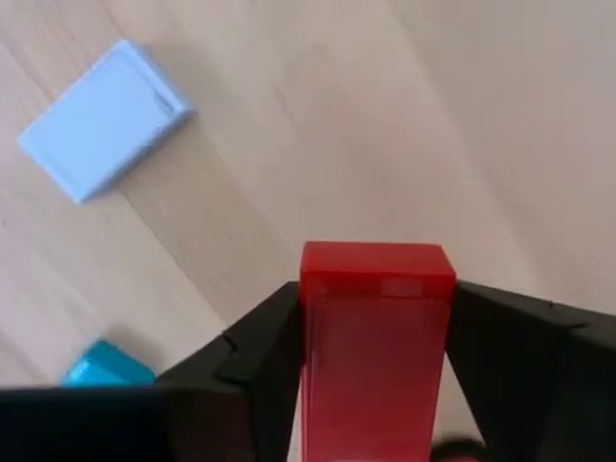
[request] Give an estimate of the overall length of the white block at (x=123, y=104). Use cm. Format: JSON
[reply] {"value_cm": 6}
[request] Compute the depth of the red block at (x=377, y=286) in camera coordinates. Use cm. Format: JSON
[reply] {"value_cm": 9}
